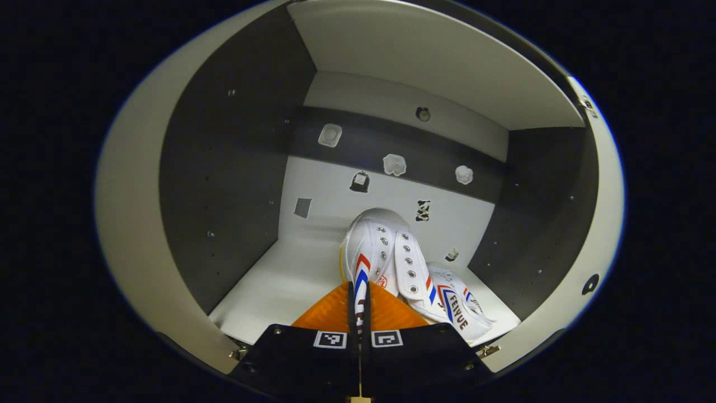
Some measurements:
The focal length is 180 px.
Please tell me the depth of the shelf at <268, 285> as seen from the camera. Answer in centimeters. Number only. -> 21.7
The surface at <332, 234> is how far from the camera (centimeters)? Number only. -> 35.2
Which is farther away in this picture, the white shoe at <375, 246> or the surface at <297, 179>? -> surface at <297, 179>
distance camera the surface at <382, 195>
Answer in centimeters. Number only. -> 33.0
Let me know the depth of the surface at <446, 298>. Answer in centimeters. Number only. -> 19.5
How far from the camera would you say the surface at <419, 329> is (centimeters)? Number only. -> 6.1
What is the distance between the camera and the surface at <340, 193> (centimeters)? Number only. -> 32.8
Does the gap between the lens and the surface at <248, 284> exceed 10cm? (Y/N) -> Y
